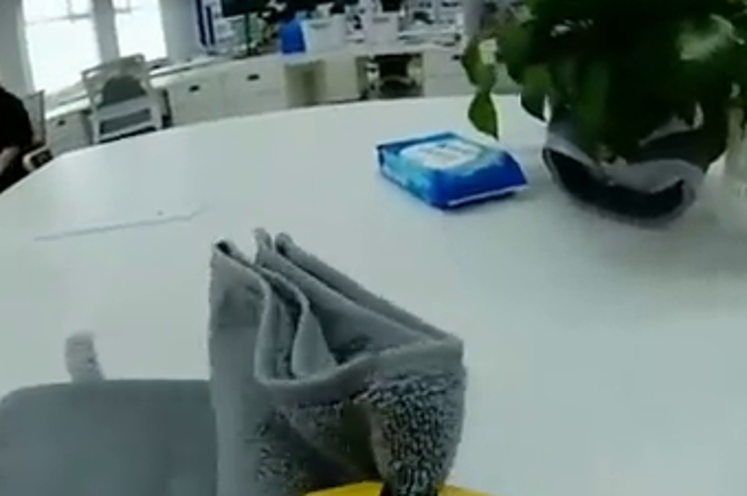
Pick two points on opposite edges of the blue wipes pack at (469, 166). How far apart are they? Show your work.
True size ≈ 14.8 cm
Opposite edges: (390, 180), (518, 158)
Size in the image = √((518 − 390)² + (180 − 158)²) = 130 px
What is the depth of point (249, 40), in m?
5.018
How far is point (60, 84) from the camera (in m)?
4.107
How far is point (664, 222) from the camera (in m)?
0.422
